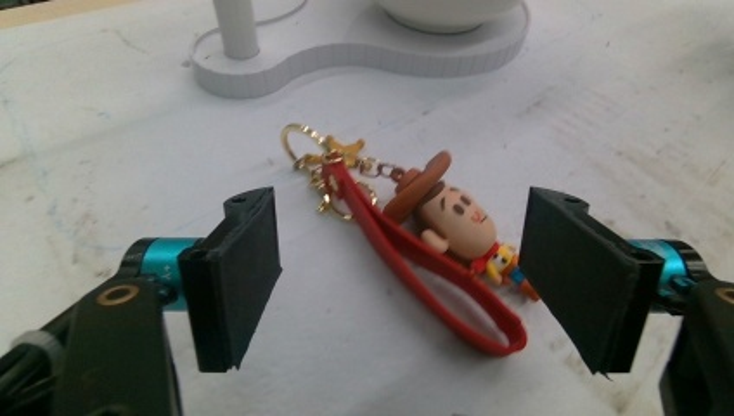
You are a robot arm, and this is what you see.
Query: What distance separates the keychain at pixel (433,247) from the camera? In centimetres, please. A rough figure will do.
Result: The depth is 15 centimetres.
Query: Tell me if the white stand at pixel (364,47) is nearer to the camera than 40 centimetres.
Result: Yep.
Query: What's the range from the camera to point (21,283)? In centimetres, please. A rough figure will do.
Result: It's roughly 14 centimetres from the lens.
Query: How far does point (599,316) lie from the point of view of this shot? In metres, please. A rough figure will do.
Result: The depth is 0.08 metres.
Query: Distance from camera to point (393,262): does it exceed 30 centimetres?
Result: Nope.
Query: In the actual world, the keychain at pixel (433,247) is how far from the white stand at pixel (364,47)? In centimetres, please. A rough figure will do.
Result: 15 centimetres
